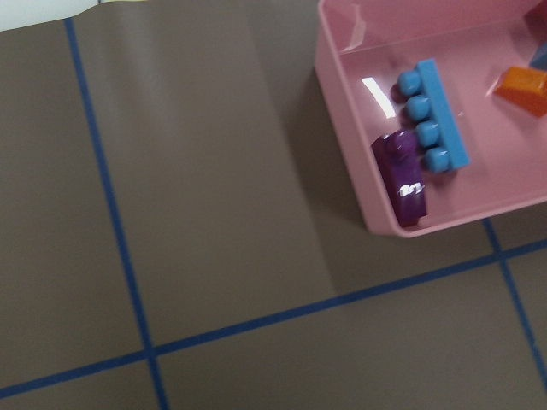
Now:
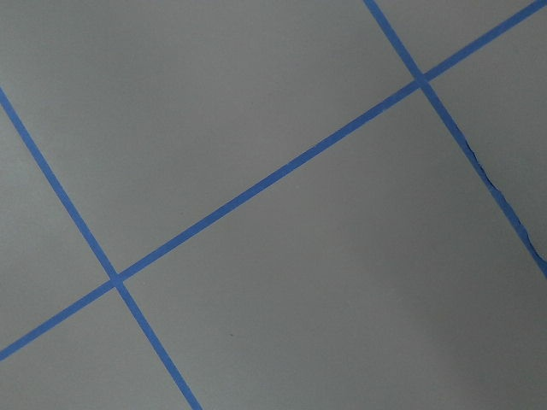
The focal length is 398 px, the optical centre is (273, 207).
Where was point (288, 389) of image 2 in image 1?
out of view
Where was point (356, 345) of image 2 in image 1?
out of view
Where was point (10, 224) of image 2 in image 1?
out of view
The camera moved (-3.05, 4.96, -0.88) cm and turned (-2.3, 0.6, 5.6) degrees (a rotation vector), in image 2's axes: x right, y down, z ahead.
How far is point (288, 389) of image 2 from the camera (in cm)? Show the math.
In image 1: out of view, so can't triangulate
Depth: about 44.2 cm
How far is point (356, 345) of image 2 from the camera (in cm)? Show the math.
In image 1: out of view, so can't triangulate
Depth: about 43.5 cm
